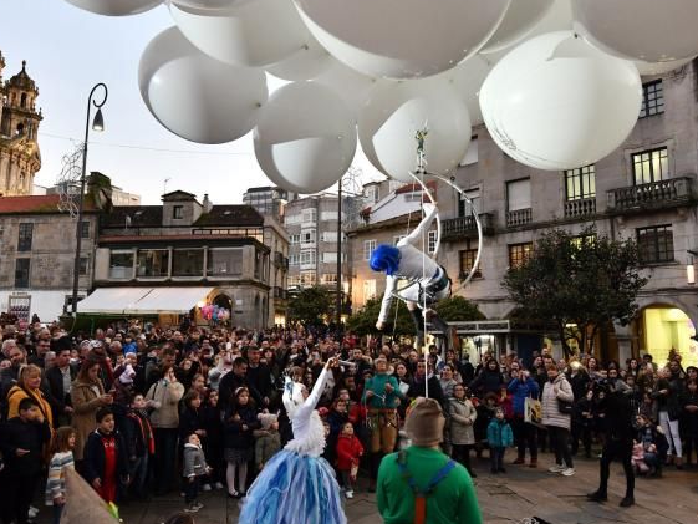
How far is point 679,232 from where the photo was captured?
19610 millimetres

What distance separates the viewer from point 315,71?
11.8ft

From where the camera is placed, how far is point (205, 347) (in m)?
11.9

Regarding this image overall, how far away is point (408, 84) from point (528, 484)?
6539 mm

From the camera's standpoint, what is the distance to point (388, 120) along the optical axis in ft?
11.8

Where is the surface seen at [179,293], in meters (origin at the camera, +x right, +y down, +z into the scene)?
(-9.92, 1.81, 34.96)

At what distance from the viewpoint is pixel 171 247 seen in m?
37.1

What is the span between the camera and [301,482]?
15.5 ft

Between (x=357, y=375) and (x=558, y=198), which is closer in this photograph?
(x=357, y=375)

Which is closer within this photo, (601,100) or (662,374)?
(601,100)

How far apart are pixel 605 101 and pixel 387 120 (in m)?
1.23

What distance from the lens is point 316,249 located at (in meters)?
62.9

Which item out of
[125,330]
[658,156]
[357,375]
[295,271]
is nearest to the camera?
[357,375]

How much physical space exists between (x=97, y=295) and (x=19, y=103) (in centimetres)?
3258

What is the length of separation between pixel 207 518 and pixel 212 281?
101 feet

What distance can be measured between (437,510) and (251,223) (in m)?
35.5

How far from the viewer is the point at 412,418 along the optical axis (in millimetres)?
3059

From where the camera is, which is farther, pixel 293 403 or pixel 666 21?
pixel 293 403

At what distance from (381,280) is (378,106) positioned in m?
30.5

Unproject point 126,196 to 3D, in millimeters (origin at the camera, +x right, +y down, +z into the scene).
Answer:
(-25560, -7583, 68246)

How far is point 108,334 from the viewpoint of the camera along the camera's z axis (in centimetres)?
1538

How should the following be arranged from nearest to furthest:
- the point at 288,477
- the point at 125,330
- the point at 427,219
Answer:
the point at 427,219, the point at 288,477, the point at 125,330

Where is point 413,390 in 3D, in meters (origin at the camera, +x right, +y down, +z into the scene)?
(0.99, 1.97, 9.21)
